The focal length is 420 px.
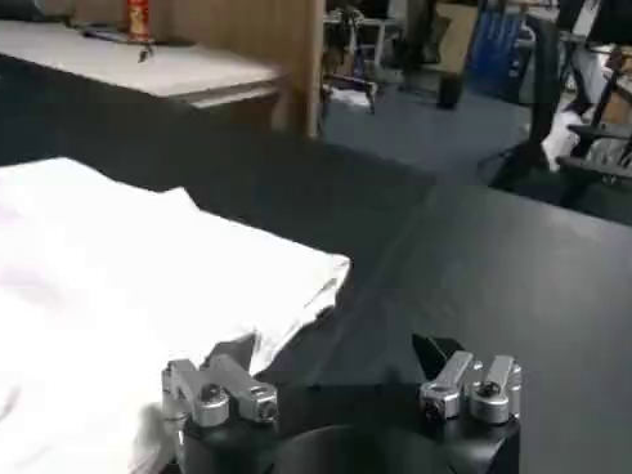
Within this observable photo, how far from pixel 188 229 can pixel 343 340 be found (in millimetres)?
129

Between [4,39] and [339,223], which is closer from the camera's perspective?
[339,223]

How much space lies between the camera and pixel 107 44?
1.16 metres

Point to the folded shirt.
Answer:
(57, 296)

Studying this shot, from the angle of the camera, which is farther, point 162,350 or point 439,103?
point 439,103

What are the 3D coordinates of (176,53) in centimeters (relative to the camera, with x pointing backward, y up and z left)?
(-117.2, 51.1, 38.9)

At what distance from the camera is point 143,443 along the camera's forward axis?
161 mm

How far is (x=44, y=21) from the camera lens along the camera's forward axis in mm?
1430

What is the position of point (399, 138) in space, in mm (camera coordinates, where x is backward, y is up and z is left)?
(-3756, 875, -744)

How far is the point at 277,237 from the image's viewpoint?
31.1 centimetres

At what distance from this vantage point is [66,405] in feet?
0.55

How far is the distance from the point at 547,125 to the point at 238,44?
106.4 cm

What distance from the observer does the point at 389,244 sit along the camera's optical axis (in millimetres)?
350

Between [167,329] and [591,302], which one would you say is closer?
[167,329]

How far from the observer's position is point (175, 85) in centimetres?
83.0

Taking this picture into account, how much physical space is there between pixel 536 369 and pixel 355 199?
0.765 ft

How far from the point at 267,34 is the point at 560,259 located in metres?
1.31

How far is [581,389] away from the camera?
229 millimetres
